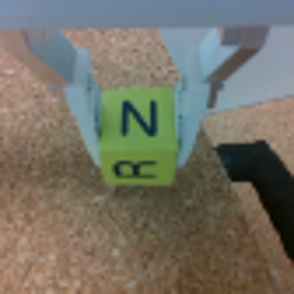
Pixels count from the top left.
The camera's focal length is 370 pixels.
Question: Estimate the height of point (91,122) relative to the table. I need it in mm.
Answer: 56 millimeters.

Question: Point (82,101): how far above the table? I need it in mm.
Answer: 69 millimeters.

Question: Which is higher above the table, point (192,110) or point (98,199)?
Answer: Point (192,110).

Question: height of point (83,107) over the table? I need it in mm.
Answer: 66 millimeters.

